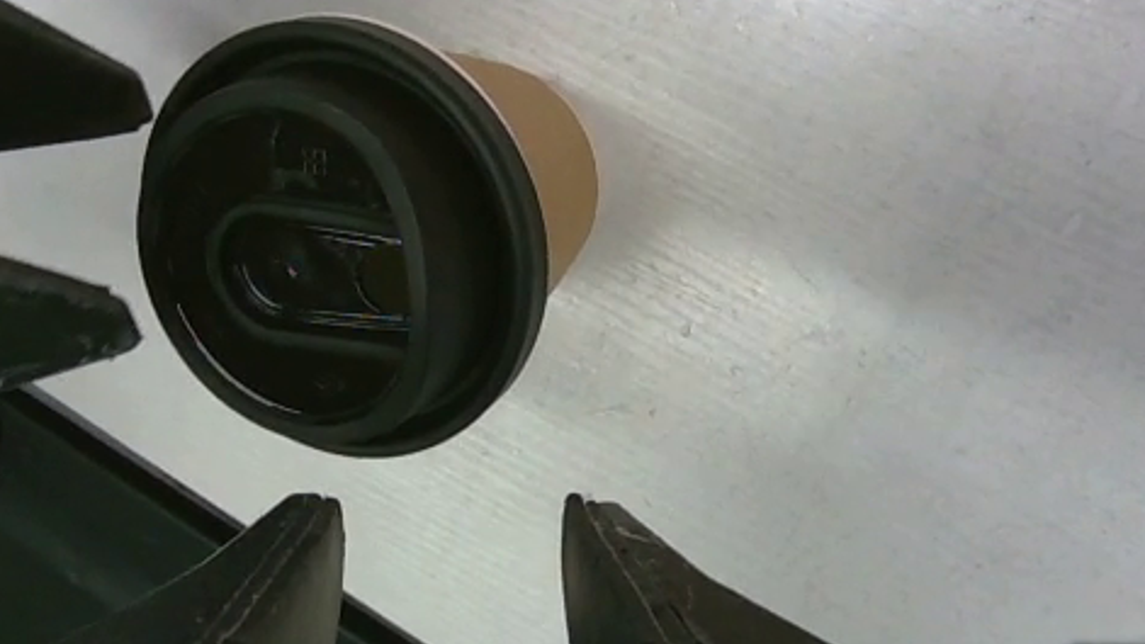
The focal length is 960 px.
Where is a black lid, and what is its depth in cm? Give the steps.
Location: (343, 232)
Edge pixels: (342, 20), (342, 453)
Size in the image = 453 - 20 = 433 px
Actual size ~ 8.3 cm
Distance from the camera = focal length * actual size / size in the image = 960 * 8.3 / 433 = 18.4 cm
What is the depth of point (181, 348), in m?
0.20
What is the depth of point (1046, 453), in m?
0.24
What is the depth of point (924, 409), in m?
0.24
